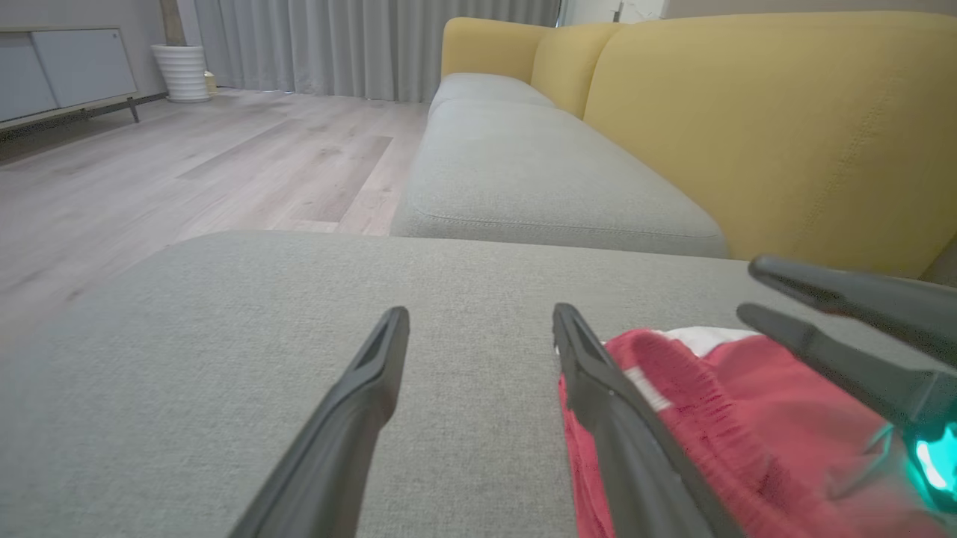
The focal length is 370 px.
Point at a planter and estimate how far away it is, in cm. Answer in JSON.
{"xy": [181, 60], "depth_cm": 242.8}
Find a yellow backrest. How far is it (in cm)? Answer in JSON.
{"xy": [786, 110], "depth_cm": 55.4}
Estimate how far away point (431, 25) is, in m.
3.080
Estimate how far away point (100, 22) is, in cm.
200.2
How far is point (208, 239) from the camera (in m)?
0.373
